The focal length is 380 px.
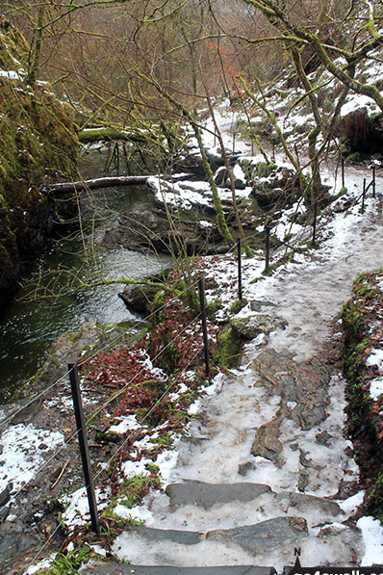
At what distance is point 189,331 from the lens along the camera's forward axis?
6.13m

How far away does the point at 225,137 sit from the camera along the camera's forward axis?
20945 mm

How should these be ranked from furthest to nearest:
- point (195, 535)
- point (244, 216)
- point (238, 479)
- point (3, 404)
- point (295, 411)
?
point (244, 216) → point (3, 404) → point (295, 411) → point (238, 479) → point (195, 535)

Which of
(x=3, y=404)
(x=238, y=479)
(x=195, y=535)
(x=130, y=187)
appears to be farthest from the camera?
(x=130, y=187)

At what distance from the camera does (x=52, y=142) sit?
43.0 feet

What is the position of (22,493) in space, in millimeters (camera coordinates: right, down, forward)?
(-1960, 2391, 4489)

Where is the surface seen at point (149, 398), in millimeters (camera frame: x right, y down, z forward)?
(-584, 1547, 5380)

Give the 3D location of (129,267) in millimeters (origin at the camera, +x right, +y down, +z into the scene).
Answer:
(-1790, -585, 11094)

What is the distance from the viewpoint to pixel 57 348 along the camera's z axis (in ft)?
24.7

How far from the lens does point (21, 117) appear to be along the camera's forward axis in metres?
11.8

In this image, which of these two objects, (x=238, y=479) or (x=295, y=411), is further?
(x=295, y=411)

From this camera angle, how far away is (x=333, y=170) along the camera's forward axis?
13819mm

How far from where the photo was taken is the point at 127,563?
8.39 ft

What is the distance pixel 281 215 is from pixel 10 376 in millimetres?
9255

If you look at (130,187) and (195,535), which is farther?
(130,187)

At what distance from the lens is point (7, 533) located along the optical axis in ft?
13.0

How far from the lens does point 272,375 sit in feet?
15.6

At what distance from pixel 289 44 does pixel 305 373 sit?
637 cm

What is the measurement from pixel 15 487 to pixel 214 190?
709 cm

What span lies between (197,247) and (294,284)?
4572mm

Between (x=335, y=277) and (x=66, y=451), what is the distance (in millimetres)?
5551

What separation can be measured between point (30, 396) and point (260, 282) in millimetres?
4615
